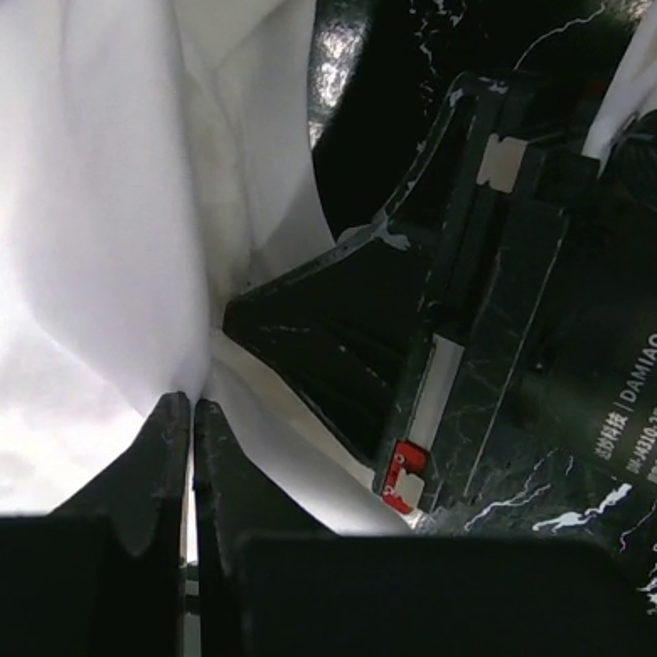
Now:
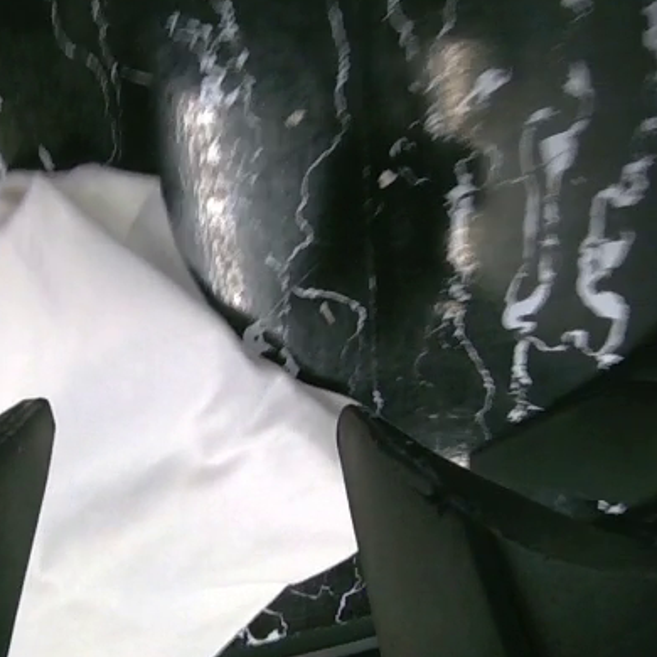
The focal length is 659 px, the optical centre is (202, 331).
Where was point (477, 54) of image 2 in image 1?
out of view
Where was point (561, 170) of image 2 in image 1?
out of view
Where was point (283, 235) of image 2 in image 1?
hidden
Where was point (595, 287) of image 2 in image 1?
out of view
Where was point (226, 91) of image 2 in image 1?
out of view
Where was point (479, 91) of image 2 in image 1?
out of view
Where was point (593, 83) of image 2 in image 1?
out of view
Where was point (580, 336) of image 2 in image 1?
out of view
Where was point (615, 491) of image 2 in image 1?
out of view
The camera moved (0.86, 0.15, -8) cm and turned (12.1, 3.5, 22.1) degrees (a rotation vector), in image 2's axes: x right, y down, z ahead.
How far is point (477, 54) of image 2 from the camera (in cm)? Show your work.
Match in image 1: out of view, so can't triangulate
Estimated depth ≈ 26.8 cm
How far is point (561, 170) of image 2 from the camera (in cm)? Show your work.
Match in image 1: out of view, so can't triangulate
Estimated depth ≈ 29.4 cm
